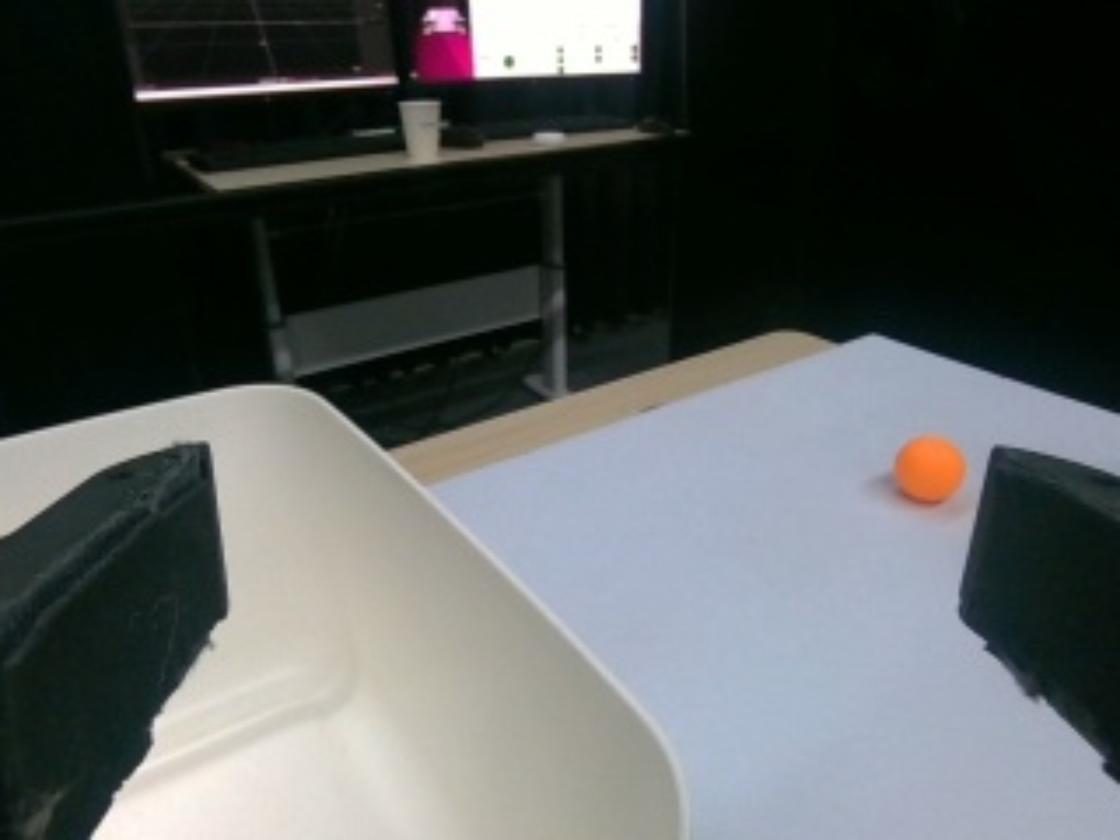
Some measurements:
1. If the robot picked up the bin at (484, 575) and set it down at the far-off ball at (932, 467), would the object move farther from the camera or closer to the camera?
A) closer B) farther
B
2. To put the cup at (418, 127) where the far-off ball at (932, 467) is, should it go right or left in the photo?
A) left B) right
B
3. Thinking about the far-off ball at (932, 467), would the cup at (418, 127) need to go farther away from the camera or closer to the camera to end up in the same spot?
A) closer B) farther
A
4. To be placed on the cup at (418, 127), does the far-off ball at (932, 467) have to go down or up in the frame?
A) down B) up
B
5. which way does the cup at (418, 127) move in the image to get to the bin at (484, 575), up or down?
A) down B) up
A
